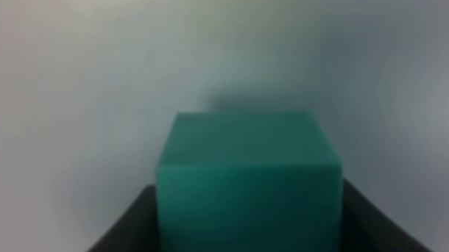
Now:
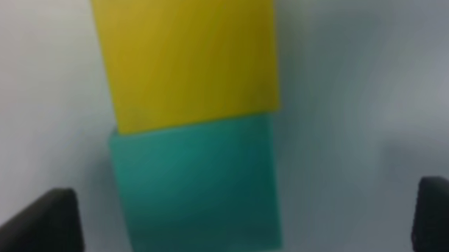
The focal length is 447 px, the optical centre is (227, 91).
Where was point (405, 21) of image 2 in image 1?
out of view
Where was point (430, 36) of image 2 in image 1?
out of view
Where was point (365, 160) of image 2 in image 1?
out of view
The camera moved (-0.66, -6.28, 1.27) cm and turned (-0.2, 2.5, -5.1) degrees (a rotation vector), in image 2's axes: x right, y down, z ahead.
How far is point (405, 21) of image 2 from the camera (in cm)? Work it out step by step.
Same point in image 1: out of view, so can't triangulate
Estimated depth ≈ 13.8 cm
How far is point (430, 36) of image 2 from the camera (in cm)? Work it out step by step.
Same point in image 1: out of view, so can't triangulate
Estimated depth ≈ 14.0 cm
